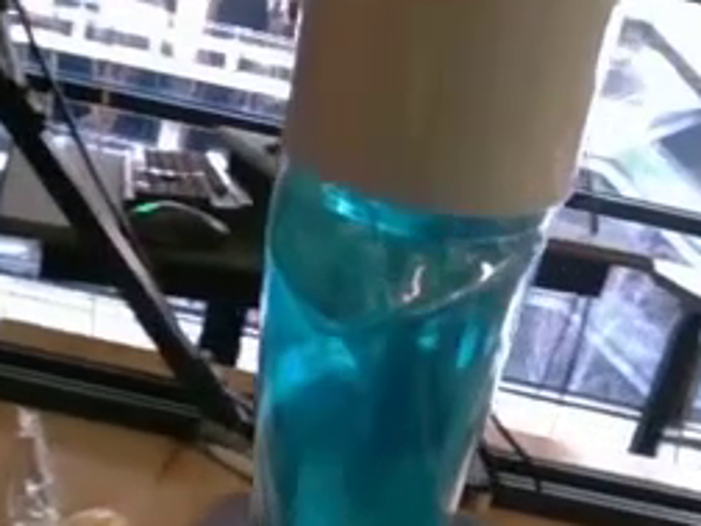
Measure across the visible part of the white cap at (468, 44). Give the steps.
Physical size ≈ 2.1 cm
Endpoints: (305, 18), (599, 65)
Size in the image = √((599 − 305)² + (65 − 18)²) = 298 px
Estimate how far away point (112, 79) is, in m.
3.075
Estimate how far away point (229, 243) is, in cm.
101.6
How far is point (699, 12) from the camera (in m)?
3.194
